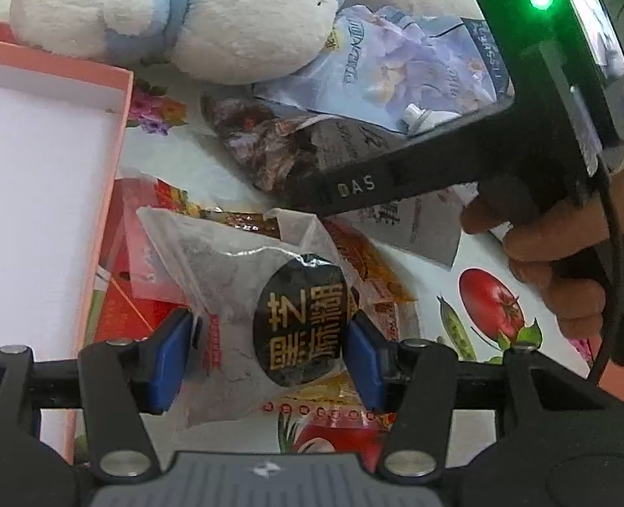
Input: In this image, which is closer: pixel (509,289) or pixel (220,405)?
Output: Looking at pixel (509,289) and pixel (220,405), the camera sits closer to pixel (220,405).
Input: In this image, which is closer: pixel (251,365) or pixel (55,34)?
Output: Looking at pixel (251,365) and pixel (55,34), the camera sits closer to pixel (251,365).
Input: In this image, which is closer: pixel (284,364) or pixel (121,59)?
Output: Looking at pixel (284,364) and pixel (121,59), the camera sits closer to pixel (284,364).
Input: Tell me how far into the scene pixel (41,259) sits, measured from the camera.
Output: Pixel (41,259) lies at roughly 20.2 centimeters from the camera.
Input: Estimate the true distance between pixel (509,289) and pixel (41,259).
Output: The real-world distance between pixel (509,289) and pixel (41,259) is approximately 33.4 centimeters.
